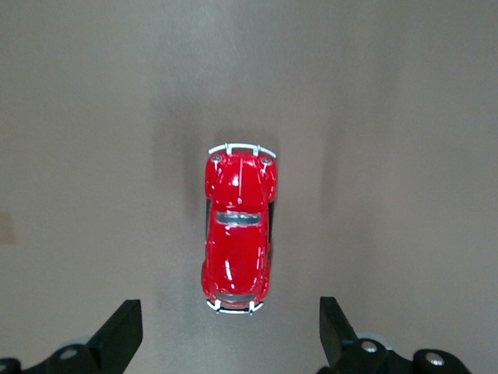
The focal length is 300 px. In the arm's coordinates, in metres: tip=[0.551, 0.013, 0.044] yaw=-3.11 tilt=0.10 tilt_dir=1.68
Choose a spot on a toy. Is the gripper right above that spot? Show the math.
Toy: pixel (241, 171)
Where the gripper would land: (234, 284)
Error right in the picture ≈ 0.006 m
Error up in the picture ≈ 0.070 m
Picture right, in the arm's axes = (cos(yaw), sin(yaw)) = (cos(-3.11), sin(-3.11)) = (-1.000, -0.032)
Picture up, in the arm's axes = (-sin(yaw), cos(yaw)) = (0.032, -1.000)
Move = error right × picture right + error up × picture up = 0.006 × (-1.000, -0.032) + 0.070 × (0.032, -1.000) = (-0.004, -0.070) m
Target = tip + move = (0.551, 0.013) + (-0.004, -0.070) = (0.547, -0.057) m
Length of the move = √((-0.004)² + (-0.070)²) = 0.070 m
Lined up (within 0.02 m)? 0.070 ≥ 0.02, so no
